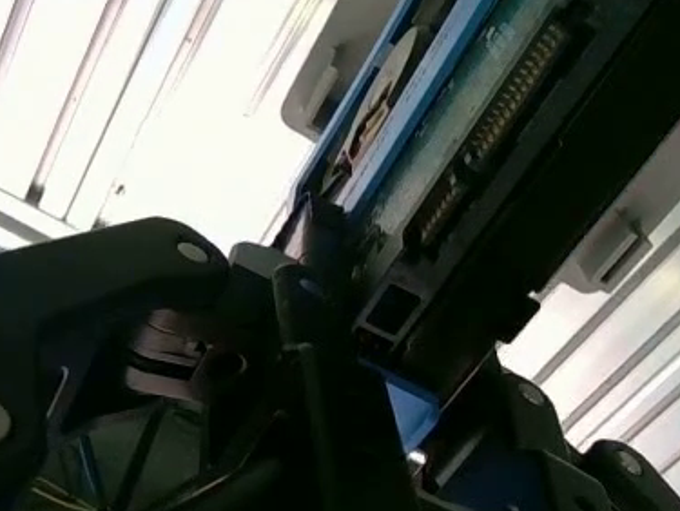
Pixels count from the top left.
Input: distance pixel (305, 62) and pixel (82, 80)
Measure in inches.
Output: 4.7
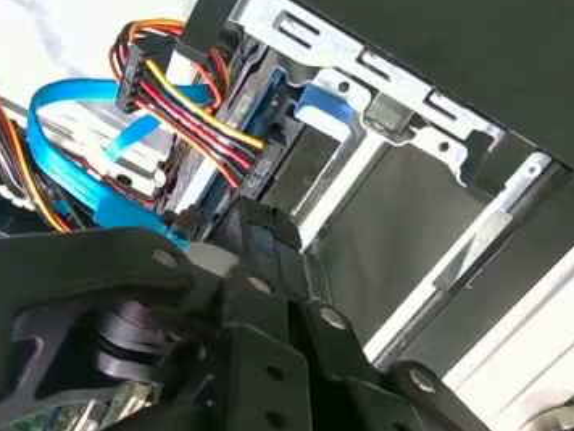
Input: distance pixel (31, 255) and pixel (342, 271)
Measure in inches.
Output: 9.9
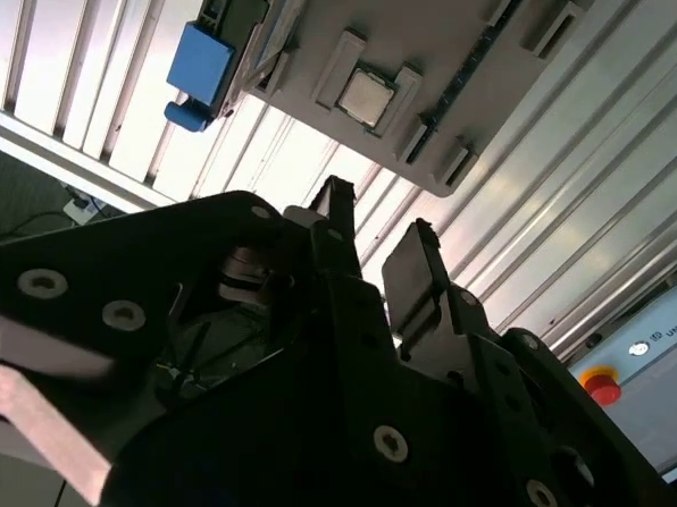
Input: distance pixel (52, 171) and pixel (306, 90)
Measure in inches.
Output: 9.4
